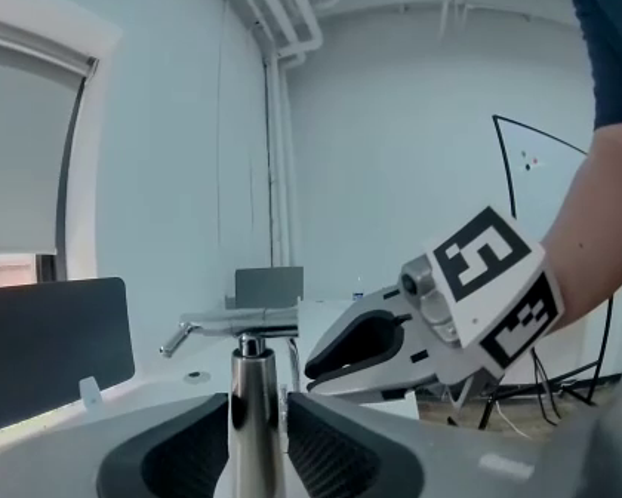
[request] I want to know how far the point at (243, 82) is from the camera. No need to be exact.
[reply] ~118 centimeters
[request] In the actual world, the point at (413, 360) is how far from the point at (116, 354)? No need to be exact.
[reply] ~53 centimeters
[request] Camera distance of the point at (116, 354)? No need to be exact.
[reply] ~32 centimeters
[request] I want to know how far the point at (116, 368) is from the camera. No need to be exact.
[reply] ~31 centimeters
[request] I want to know how far the point at (175, 184) is from the camera. No need to be exact.
[reply] ~65 centimeters
[request] Is the gap between the camera and the point at (323, 144) smaller than 70 centimeters? Return a boolean.
[reply] False
[request] Estimate depth: the point at (59, 311). No need to be exact.
[reply] ~23 centimeters
[request] Distance, the point at (116, 368) to the point at (59, 311)? No need to be exact.
[reply] ~17 centimeters
